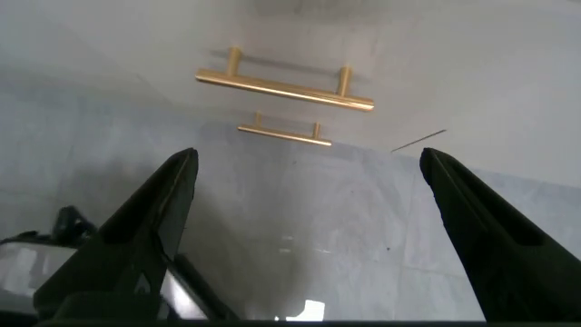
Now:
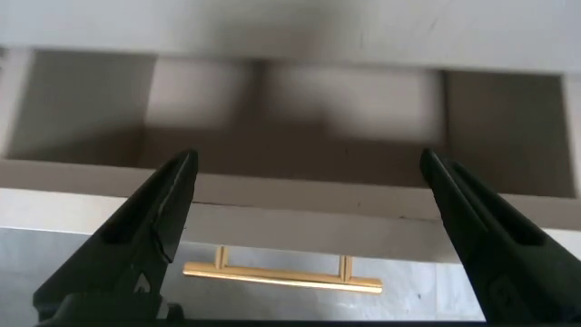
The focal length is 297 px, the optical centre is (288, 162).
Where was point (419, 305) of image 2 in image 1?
[387, 257]
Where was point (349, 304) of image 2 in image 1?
[324, 250]
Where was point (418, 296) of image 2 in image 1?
[388, 249]
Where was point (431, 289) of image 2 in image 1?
[400, 243]
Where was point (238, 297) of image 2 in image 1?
[219, 234]
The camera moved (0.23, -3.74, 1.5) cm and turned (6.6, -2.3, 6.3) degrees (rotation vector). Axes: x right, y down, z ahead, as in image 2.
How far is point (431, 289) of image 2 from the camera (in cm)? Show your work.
Match in image 1: (400, 243)
Lens distortion: small
Without the rotation = (400, 243) rotated by (-6.6, 2.3, -6.3) degrees = (429, 268)
Parallax in y = 268 - 289 = -21 px
Pixels from centre = 268 - 162 = 106 px
Depth = (focal length · move down - pixels from centre · move ahead) / parallax = (297 · (-3.74) - 106 · 1.5) / (-21) = (-1110.78 - 159) / (-21) = -1269.78 / (-21) = 60.5 cm
